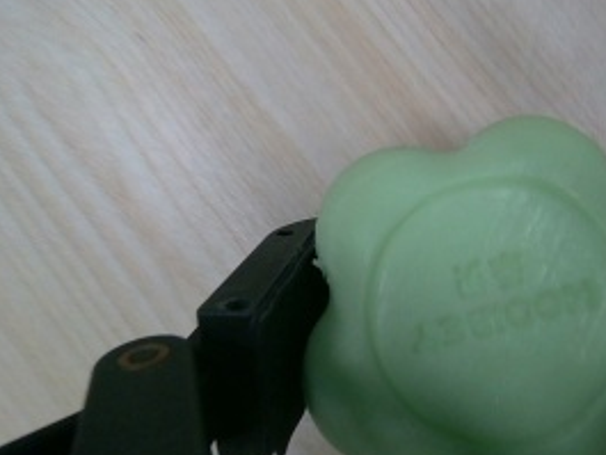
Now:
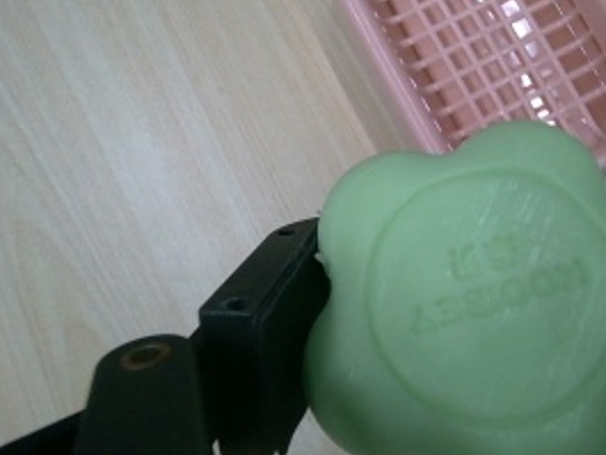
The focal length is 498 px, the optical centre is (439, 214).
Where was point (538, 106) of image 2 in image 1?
out of view
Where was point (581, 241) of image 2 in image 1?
moved
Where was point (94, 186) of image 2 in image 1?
out of view
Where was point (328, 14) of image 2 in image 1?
out of view
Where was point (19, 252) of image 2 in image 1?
out of view
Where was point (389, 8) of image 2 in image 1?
out of view
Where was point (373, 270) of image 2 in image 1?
moved
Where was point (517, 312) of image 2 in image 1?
moved
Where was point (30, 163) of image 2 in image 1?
out of view
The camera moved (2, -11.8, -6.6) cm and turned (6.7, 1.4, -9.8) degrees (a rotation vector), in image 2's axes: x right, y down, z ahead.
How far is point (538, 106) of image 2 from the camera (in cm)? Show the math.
In image 1: out of view, so can't triangulate
Estimated depth ≈ 17.6 cm
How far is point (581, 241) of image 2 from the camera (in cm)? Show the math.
In image 1: it moved, so can't triangulate
Estimated depth ≈ 6.9 cm
